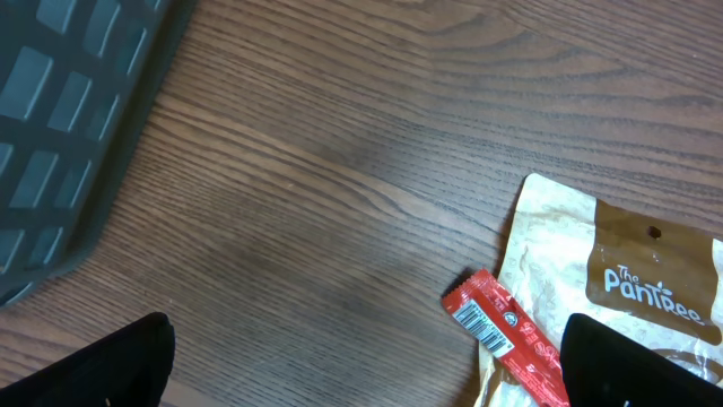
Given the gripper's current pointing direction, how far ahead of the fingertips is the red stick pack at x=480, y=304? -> ~9.0 cm.
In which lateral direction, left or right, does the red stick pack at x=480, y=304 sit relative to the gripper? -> Right.
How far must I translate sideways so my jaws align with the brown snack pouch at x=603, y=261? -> Right by 13.4 cm.
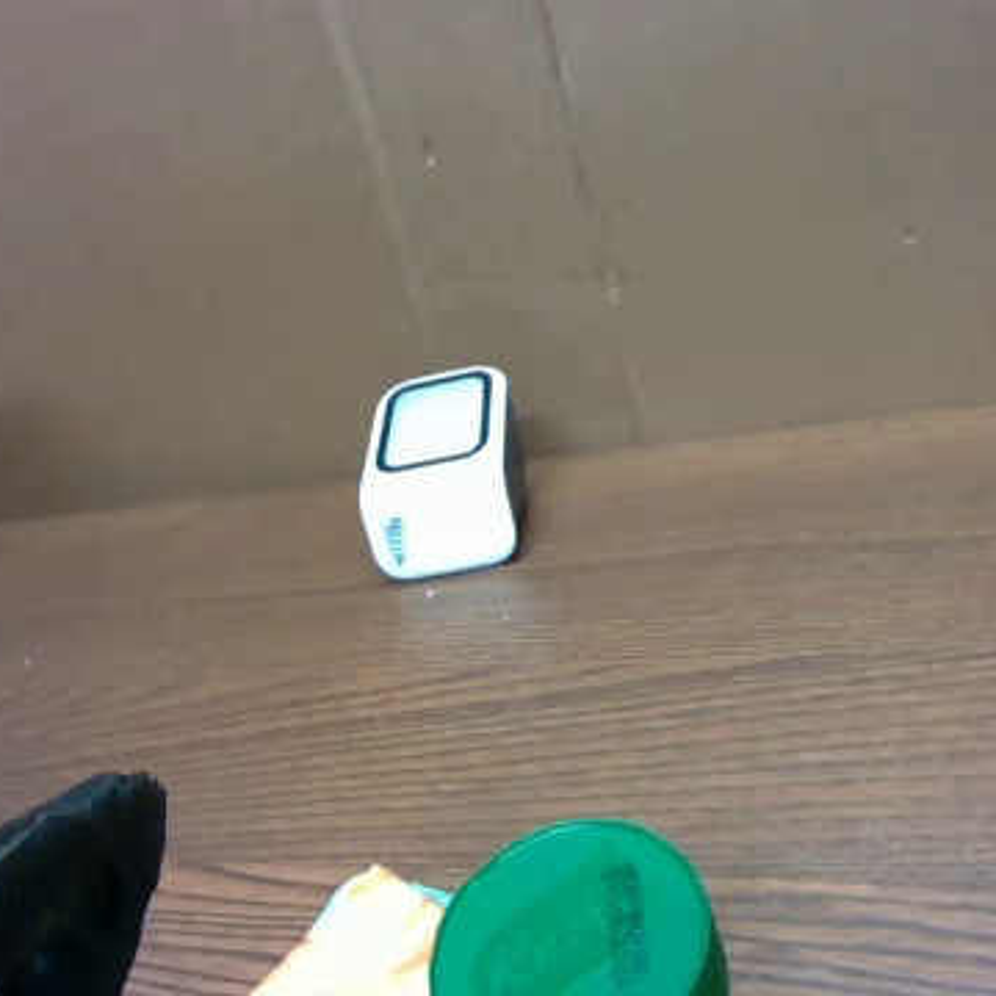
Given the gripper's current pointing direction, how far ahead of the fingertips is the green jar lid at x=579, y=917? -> ~7.4 cm.
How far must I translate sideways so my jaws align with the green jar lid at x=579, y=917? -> Left by 0.3 cm.
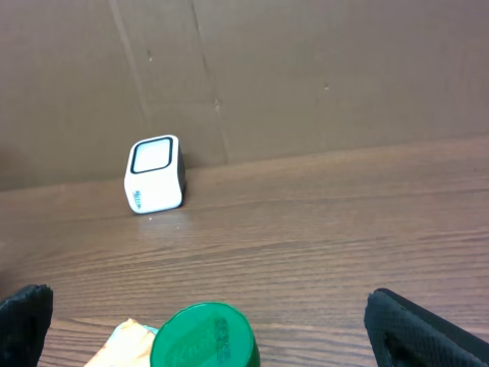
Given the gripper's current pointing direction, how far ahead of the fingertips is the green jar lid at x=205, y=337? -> ~7.4 cm.
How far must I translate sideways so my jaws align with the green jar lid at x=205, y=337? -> Left by 0.3 cm.
